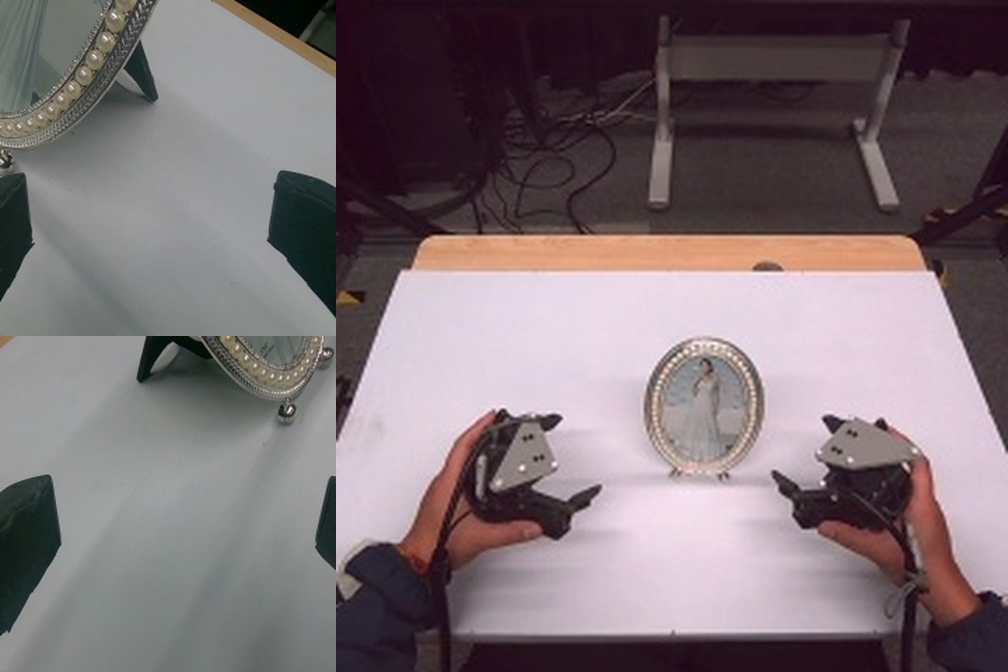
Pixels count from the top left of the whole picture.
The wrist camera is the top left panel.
Question: Farther one, the dark back stand at (x=140, y=69) or the spot at (x=216, y=62)? Answer in a sentence.
Answer: That would be the spot at (x=216, y=62).

Question: Is the spot at (x=127, y=129) in excess of 30 cm from the lens? Answer yes or no.
Answer: no

Question: How much depth separates the spot at (x=70, y=32) from the spot at (x=221, y=210)? Answer in a sentence.
Answer: The spot at (x=221, y=210) is farther by 7.4 cm.

Question: Of the two, the spot at (x=249, y=98) and the spot at (x=16, y=29), which is closest to the camera? Tell me briefly.
Answer: The spot at (x=16, y=29), I think.

Question: Report the depth value at the spot at (x=304, y=315). Answer in a sentence.
Answer: I'd estimate 17.2 cm.

